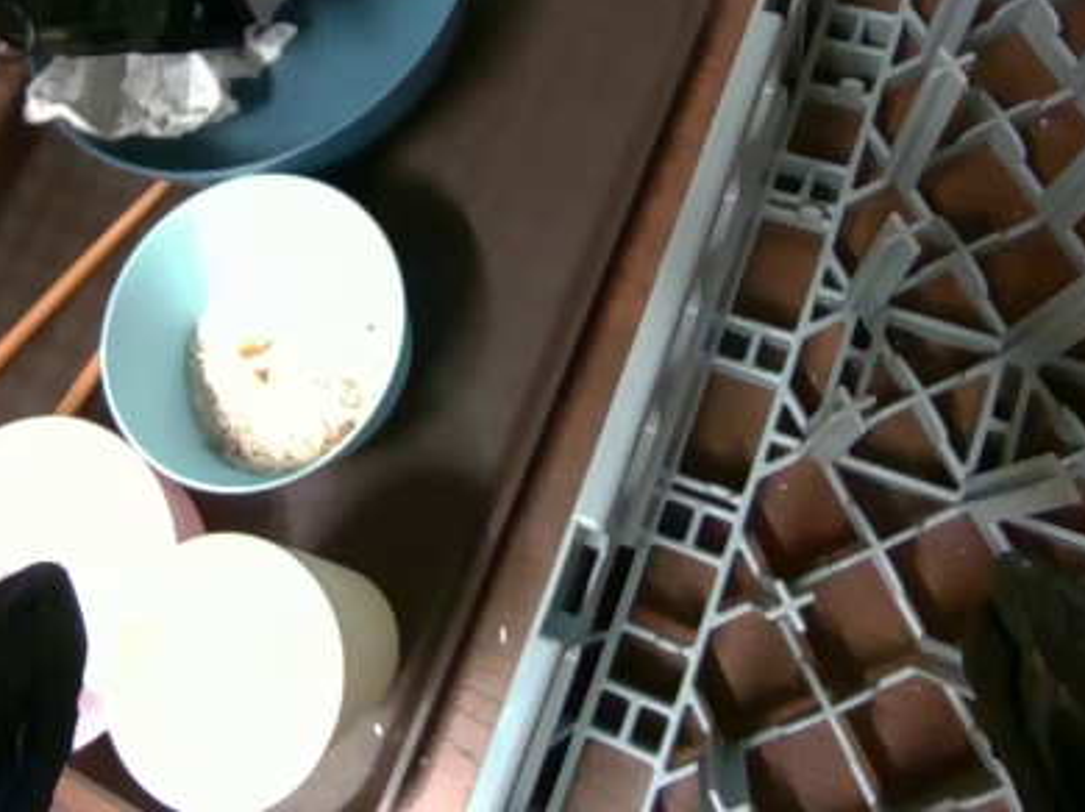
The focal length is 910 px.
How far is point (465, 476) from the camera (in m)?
0.34
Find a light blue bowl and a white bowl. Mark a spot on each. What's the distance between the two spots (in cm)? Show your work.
Light blue bowl: at (271, 246), depth ≈ 36.1 cm
White bowl: at (48, 493), depth ≈ 33.3 cm
Offset in the image plane ≈ 12.0 cm
Depth offset = 36.1 - 33.3 = 2.8 cm
Distance = √(offset in the image plane² + depth offset²) = √(12.0² + 2.8²) = 12.3 cm
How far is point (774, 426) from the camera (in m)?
0.31
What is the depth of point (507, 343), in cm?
35.6
